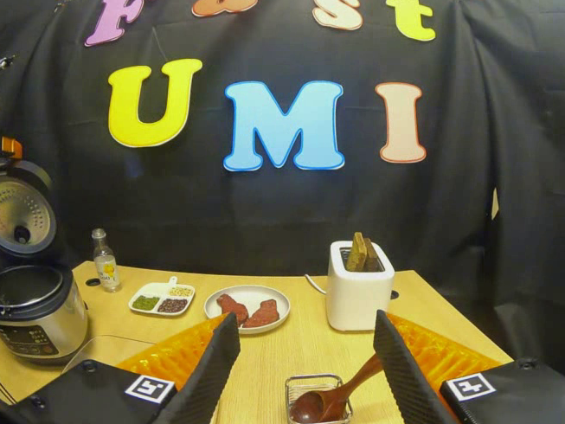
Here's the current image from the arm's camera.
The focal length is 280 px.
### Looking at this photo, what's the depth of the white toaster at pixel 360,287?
48.5 centimetres

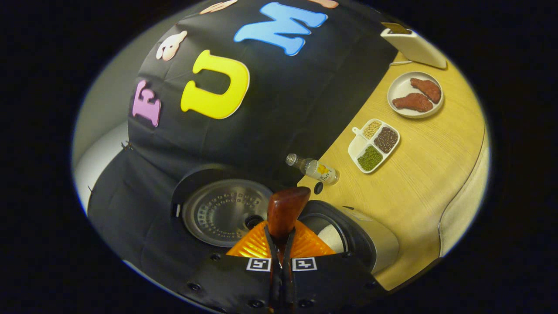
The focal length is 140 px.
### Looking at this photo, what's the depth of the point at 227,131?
55.1 centimetres

